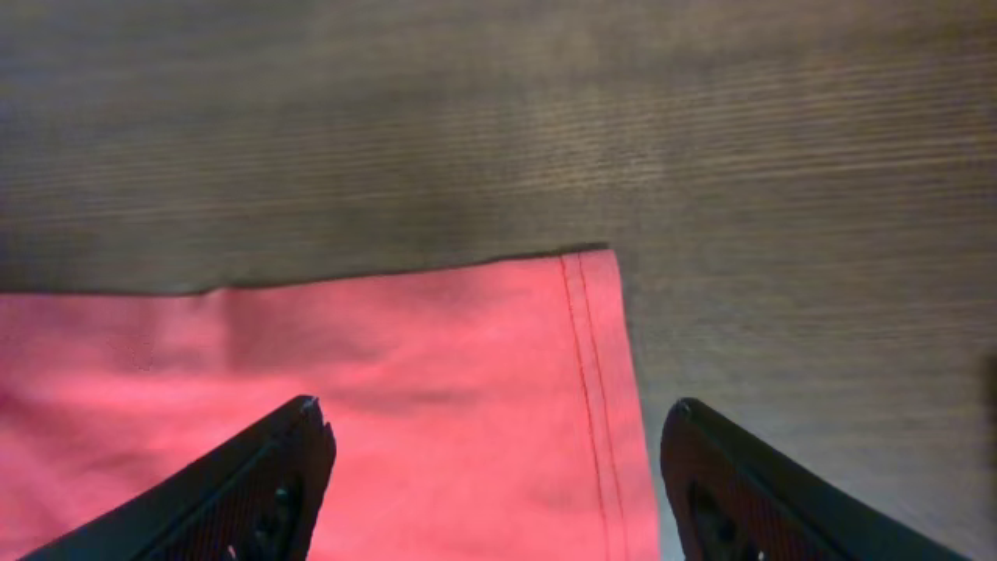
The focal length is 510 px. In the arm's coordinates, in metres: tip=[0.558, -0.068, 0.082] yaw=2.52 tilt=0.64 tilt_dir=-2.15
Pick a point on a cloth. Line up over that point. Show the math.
Cloth: pixel (461, 363)
Where the gripper would land: (501, 427)
Offset right in the image ≈ -0.014 m
Offset up in the image ≈ 0.022 m
Image right, in the arm's axes = (cos(yaw), sin(yaw)) = (cos(2.52), sin(2.52)) = (-0.813, 0.582)
Image up, in the arm's axes = (-sin(yaw), cos(yaw)) = (-0.582, -0.813)
Move = offset right · image right + offset up · image up = -0.014 · (-0.813, 0.582) + 0.022 · (-0.582, -0.813) = (-0.001, -0.026) m
Target = tip + move = (0.558, -0.068) + (-0.001, -0.026) = (0.557, -0.094) m
Distance to move = √((-0.001)² + (-0.026)²) = 0.026 m
Lined up to begin with (within 0.02 m)? 0.026 ≥ 0.02, so no
